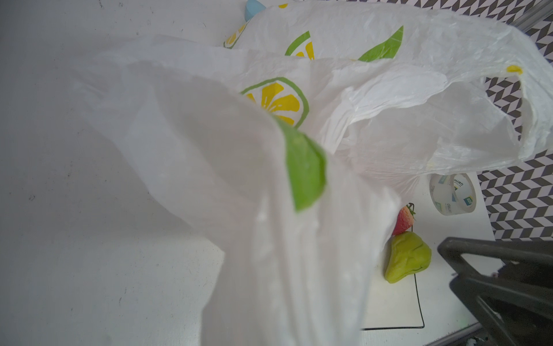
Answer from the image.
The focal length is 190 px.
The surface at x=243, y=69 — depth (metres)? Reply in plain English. It's 0.146 m away.
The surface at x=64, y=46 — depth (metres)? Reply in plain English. It's 0.249 m away.
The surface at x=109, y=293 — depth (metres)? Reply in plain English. It's 0.208 m away.
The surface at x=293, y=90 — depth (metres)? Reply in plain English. It's 0.128 m away.
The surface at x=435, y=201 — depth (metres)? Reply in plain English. It's 0.482 m away.
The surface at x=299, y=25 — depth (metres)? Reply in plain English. It's 0.194 m away.
